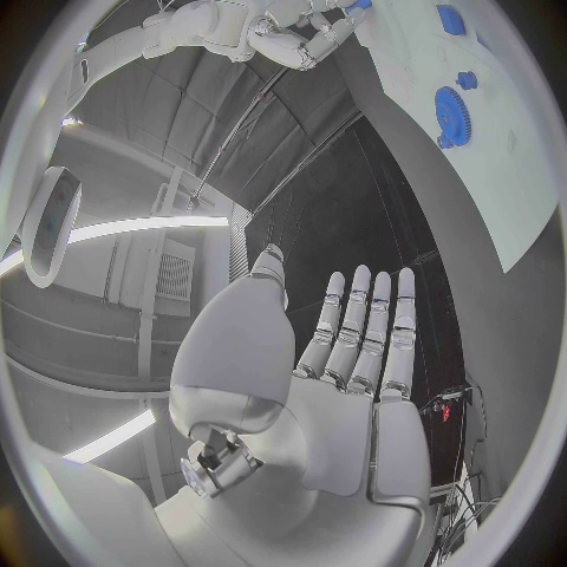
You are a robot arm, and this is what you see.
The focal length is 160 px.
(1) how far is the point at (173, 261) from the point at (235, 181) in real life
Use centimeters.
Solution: approx 144.1 cm
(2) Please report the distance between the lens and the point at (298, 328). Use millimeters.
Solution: 1053 mm.
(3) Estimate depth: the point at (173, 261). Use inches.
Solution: It's 78.9 in away.
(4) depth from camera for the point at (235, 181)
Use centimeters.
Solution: The point at (235, 181) sits about 132.5 cm away.
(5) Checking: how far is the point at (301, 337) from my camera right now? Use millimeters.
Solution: Somewhere near 1036 mm.
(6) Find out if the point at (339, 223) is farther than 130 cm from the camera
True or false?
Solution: False.
